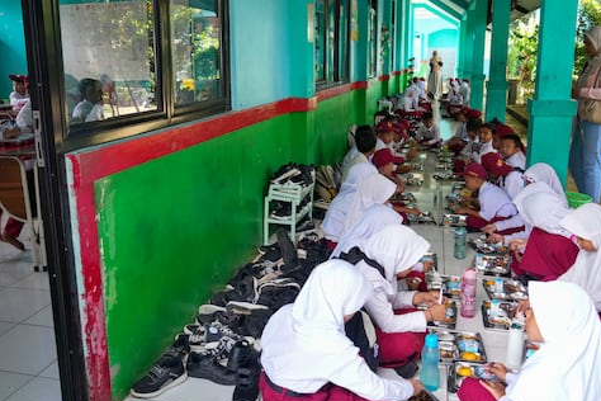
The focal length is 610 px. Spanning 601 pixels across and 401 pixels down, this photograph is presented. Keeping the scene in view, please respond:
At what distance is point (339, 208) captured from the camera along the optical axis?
524 centimetres

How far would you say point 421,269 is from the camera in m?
4.24

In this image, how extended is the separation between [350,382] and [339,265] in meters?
0.49

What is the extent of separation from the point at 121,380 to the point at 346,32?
7.72 m

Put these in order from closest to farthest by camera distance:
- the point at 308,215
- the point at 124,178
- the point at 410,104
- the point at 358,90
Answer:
1. the point at 124,178
2. the point at 308,215
3. the point at 358,90
4. the point at 410,104

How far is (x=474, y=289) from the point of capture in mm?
3849

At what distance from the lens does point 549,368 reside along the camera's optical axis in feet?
7.42

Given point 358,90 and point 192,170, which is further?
point 358,90

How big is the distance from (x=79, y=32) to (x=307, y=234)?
3264 mm

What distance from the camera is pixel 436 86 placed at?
67.2 feet

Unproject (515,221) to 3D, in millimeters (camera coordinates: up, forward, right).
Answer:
(-185, 5459, 1890)

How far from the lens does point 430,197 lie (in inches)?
290

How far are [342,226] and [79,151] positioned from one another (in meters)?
2.92

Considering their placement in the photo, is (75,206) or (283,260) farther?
(283,260)

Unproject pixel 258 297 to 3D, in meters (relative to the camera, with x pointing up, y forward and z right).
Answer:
(-0.64, 4.04, -0.28)

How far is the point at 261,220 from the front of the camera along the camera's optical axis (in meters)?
5.34

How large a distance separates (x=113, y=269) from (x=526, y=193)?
124 inches

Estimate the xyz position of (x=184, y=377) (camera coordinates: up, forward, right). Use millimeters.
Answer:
(-918, 3137, -602)

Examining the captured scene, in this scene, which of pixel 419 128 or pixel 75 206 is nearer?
pixel 75 206

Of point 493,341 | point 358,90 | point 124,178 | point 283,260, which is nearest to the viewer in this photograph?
point 124,178

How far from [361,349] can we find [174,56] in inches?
79.7

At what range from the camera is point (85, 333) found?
265 cm

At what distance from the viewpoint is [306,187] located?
18.2 feet
